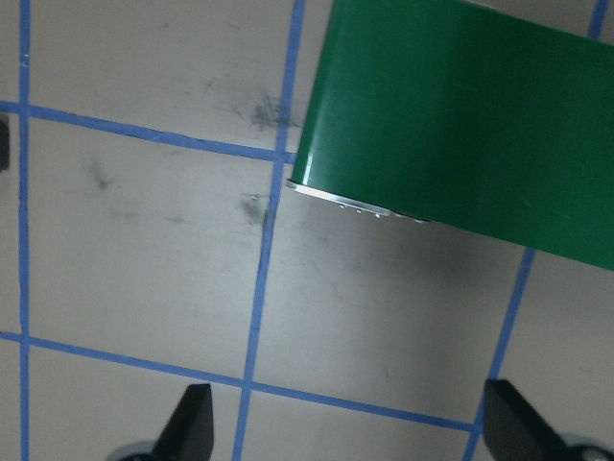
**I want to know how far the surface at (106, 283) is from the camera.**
about 44.9 cm

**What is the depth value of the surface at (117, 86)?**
about 40.2 cm

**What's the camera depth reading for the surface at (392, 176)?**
about 33.2 cm

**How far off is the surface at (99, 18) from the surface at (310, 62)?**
about 19.0 cm

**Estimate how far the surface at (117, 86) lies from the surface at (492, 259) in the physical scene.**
about 38.0 cm

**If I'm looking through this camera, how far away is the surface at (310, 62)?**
about 38.5 cm

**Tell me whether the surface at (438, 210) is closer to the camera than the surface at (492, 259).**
yes

